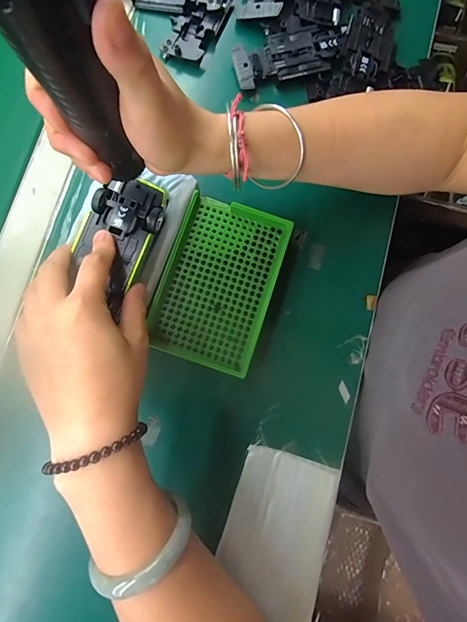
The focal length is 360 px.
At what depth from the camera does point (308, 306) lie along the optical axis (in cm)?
32.8

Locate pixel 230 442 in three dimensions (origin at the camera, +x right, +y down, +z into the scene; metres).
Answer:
(-0.004, 0.108, 0.310)

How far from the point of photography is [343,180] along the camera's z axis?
0.916ft

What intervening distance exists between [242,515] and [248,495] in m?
0.01

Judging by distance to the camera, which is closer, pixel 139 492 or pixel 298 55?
pixel 139 492

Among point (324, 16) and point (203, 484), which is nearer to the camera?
point (203, 484)

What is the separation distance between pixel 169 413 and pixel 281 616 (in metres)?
0.16

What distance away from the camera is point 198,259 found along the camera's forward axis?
1.013 feet

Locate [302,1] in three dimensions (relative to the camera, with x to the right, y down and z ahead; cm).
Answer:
(6.8, -30.8, 33.7)

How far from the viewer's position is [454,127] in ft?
0.82

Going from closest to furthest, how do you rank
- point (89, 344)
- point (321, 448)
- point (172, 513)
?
point (89, 344)
point (172, 513)
point (321, 448)

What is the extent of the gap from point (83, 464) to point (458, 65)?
2.493ft

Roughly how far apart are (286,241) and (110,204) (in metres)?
0.15

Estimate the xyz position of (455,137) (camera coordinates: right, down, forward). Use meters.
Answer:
(0.159, -0.125, 0.256)

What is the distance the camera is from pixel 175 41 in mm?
330

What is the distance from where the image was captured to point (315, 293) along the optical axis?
330mm

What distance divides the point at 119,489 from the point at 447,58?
76.1 centimetres

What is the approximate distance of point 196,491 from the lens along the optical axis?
0.959ft

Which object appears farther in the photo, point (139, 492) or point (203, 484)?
point (203, 484)

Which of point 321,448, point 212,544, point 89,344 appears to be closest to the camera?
point 89,344

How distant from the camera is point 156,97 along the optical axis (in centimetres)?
15.6

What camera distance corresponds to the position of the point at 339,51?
0.33 meters

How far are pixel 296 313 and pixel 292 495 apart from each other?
0.486ft
